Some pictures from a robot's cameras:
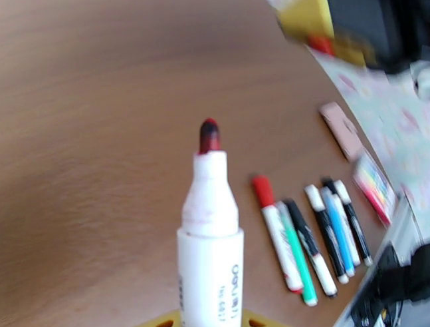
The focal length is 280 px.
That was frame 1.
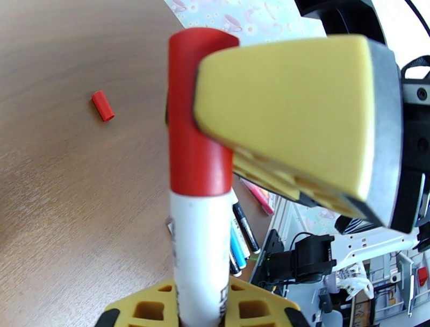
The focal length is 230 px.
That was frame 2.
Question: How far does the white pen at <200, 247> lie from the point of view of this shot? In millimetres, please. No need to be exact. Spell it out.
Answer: Fifty millimetres.

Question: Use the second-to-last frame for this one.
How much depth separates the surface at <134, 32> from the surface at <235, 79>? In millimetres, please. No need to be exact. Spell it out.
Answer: Fifty-seven millimetres.

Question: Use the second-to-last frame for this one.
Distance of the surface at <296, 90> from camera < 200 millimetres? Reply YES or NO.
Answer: NO.

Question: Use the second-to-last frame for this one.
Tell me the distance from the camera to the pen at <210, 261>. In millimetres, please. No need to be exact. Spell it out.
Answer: Fifty-three millimetres.

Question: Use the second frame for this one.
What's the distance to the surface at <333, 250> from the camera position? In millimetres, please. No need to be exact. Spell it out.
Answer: Three hundred thirty-five millimetres.

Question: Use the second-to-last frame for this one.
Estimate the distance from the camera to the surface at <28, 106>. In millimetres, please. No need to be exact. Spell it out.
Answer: Two hundred thirty-three millimetres.

